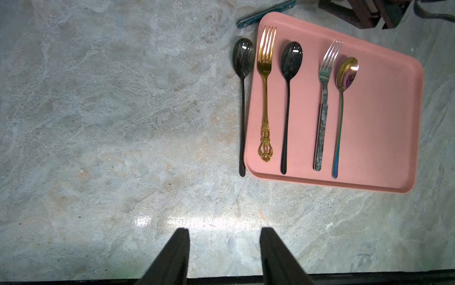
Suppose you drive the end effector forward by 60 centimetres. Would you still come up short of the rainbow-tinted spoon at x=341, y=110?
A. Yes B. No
B
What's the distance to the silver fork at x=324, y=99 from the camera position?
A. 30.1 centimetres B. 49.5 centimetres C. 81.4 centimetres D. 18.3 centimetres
A
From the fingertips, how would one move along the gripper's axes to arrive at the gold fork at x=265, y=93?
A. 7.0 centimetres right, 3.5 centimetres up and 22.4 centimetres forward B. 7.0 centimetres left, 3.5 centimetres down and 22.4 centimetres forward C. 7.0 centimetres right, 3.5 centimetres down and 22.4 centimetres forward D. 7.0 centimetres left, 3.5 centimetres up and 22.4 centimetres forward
A
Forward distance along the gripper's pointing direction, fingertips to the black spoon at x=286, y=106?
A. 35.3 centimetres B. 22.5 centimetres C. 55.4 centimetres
B
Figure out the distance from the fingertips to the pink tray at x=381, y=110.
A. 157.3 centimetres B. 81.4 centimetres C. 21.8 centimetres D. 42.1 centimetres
D
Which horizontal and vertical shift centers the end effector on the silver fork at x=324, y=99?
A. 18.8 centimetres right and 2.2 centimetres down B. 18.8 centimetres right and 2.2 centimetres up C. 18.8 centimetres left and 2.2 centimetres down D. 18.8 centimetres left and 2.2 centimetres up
B
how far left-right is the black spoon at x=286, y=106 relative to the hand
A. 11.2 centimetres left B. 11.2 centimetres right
B
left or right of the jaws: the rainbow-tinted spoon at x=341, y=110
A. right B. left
A
